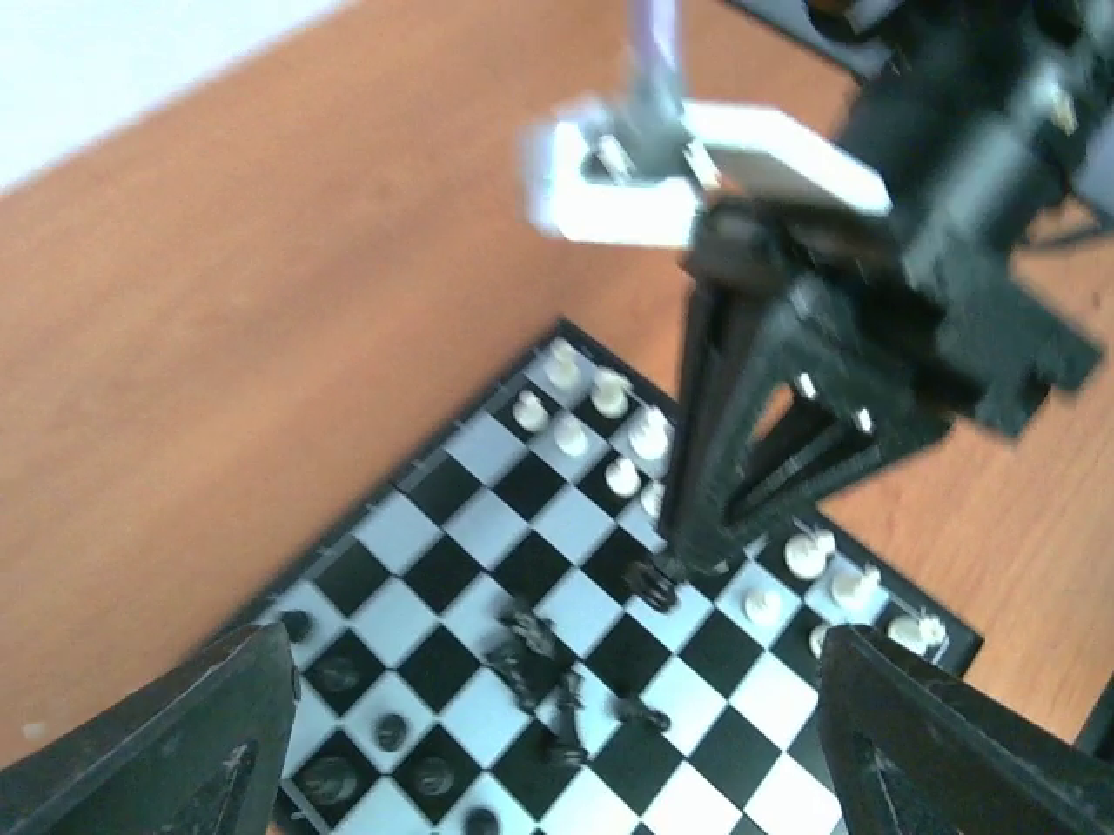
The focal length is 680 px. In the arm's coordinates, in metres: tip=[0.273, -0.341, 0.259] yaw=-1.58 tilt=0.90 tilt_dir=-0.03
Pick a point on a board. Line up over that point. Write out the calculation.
Board: pixel (493, 521)
Spot straight below the gripper: (541, 734)
Offset right in the image ≈ -0.026 m
Offset up in the image ≈ 0.101 m
Image right, in the arm's axes = (cos(yaw), sin(yaw)) = (cos(-1.58), sin(-1.58)) = (-0.009, -1.000)
Image up, in the arm's axes = (-sin(yaw), cos(yaw)) = (1.000, -0.009)
Move = offset right × image right + offset up × image up = -0.026 × (-0.009, -1.000) + 0.101 × (1.000, -0.009) = (0.101, 0.025) m
New position = tip + move = (0.273, -0.341) + (0.101, 0.025) = (0.374, -0.316) m
Distance to move = √(0.101² + 0.025²) = 0.104 m
Lined up before moving (within 0.02 m)? 0.104 ≥ 0.02, so no
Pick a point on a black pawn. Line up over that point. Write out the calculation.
Black pawn: pixel (326, 781)
Spot straight below the gripper: (541, 734)
Offset right in the image ≈ -0.094 m
Offset up in the image ≈ -0.021 m
Image right, in the arm's axes = (cos(yaw), sin(yaw)) = (cos(-1.58), sin(-1.58)) = (-0.009, -1.000)
Image up, in the arm's axes = (-sin(yaw), cos(yaw)) = (1.000, -0.009)
Move = offset right × image right + offset up × image up = -0.094 × (-0.009, -1.000) + (-0.021) × (1.000, -0.009) = (-0.020, 0.094) m
New position = tip + move = (0.273, -0.341) + (-0.020, 0.094) = (0.253, -0.247) m
Distance to move = √((-0.020)² + 0.094²) = 0.096 m
Lined up before moving (within 0.02 m)? 0.096 ≥ 0.02, so no
